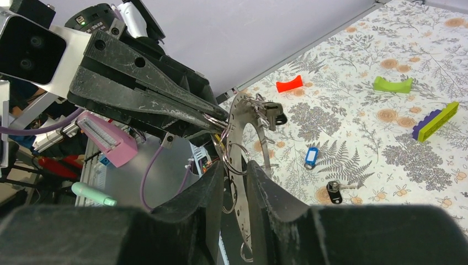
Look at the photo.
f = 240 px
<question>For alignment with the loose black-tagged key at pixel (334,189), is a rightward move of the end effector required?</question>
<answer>Yep.</answer>
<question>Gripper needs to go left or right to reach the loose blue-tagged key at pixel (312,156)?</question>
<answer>Right.</answer>
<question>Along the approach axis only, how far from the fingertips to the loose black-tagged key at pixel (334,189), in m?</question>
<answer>0.139 meters.</answer>
